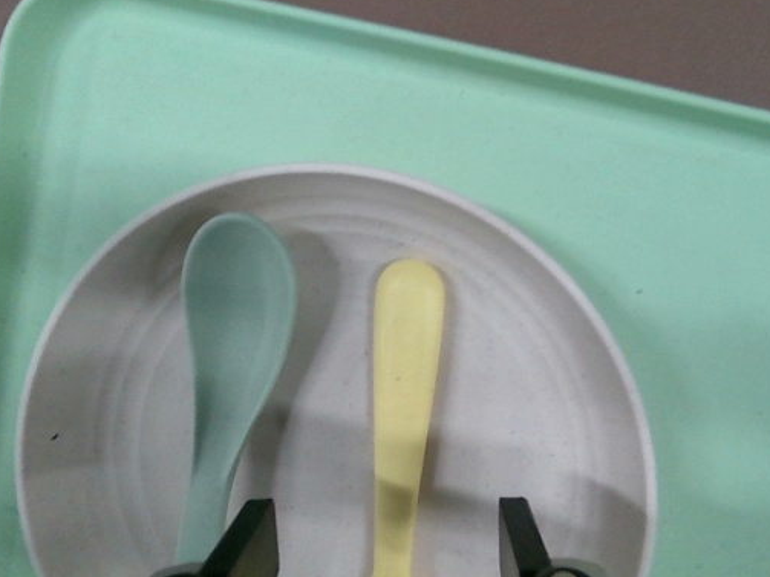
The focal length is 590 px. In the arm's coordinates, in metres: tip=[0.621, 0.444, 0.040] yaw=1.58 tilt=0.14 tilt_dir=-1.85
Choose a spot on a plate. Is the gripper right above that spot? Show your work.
Plate: at (539, 421)
Going straight down, the gripper lands at: (404, 487)
Error right in the picture ≈ 0.043 m
Error up in the picture ≈ 0.021 m
Picture right, in the arm's axes = (cos(yaw), sin(yaw)) = (cos(1.58), sin(1.58)) = (-0.009, 1.000)
Picture up, in the arm's axes = (-sin(yaw), cos(yaw)) = (-1.000, -0.009)
Move = error right × picture right + error up × picture up = 0.043 × (-0.009, 1.000) + 0.021 × (-1.000, -0.009) = (-0.021, 0.043) m
Goal = tip + move = (0.621, 0.444) + (-0.021, 0.043) = (0.600, 0.487) m
Distance to move = √((-0.021)² + 0.043²) = 0.048 m
Lined up (within 0.02 m)? 0.048 ≥ 0.02, so no
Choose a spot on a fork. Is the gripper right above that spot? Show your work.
Fork: at (411, 296)
Going straight down, the gripper lands at: (404, 487)
Error right in the picture ≈ 0.004 m
Error up in the picture ≈ 0.062 m
Picture right, in the arm's axes = (cos(yaw), sin(yaw)) = (cos(1.58), sin(1.58)) = (-0.009, 1.000)
Picture up, in the arm's axes = (-sin(yaw), cos(yaw)) = (-1.000, -0.009)
Move = error right × picture right + error up × picture up = 0.004 × (-0.009, 1.000) + 0.062 × (-1.000, -0.009) = (-0.062, 0.003) m
Goal = tip + move = (0.621, 0.444) + (-0.062, 0.003) = (0.559, 0.447) m
Distance to move = √((-0.062)² + 0.003²) = 0.062 m
Lined up (within 0.02 m)? 0.062 ≥ 0.02, so no
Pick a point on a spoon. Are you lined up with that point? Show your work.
Spoon: at (236, 277)
Going straight down, the gripper lands at: (404, 487)
Error right in the picture ≈ -0.048 m
Error up in the picture ≈ 0.068 m
Picture right, in the arm's axes = (cos(yaw), sin(yaw)) = (cos(1.58), sin(1.58)) = (-0.009, 1.000)
Picture up, in the arm's axes = (-sin(yaw), cos(yaw)) = (-1.000, -0.009)
Move = error right × picture right + error up × picture up = -0.048 × (-0.009, 1.000) + 0.068 × (-1.000, -0.009) = (-0.068, -0.049) m
Goal = tip + move = (0.621, 0.444) + (-0.068, -0.049) = (0.553, 0.395) m
Distance to move = √((-0.068)² + (-0.049)²) = 0.084 m
Lined up (within 0.02 m)? 0.084 ≥ 0.02, so no
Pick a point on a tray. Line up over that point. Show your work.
Tray: at (734, 237)
Going straight down, the gripper lands at: (404, 487)
Error right in the picture ≈ 0.103 m
Error up in the picture ≈ 0.079 m
Picture right, in the arm's axes = (cos(yaw), sin(yaw)) = (cos(1.58), sin(1.58)) = (-0.009, 1.000)
Picture up, in the arm's axes = (-sin(yaw), cos(yaw)) = (-1.000, -0.009)
Move = error right × picture right + error up × picture up = 0.103 × (-0.009, 1.000) + 0.079 × (-1.000, -0.009) = (-0.080, 0.102) m
Goal = tip + move = (0.621, 0.444) + (-0.080, 0.102) = (0.541, 0.546) m
Distance to move = √((-0.080)² + 0.102²) = 0.130 m
Lined up already (within 0.02 m)? 0.130 ≥ 0.02, so no
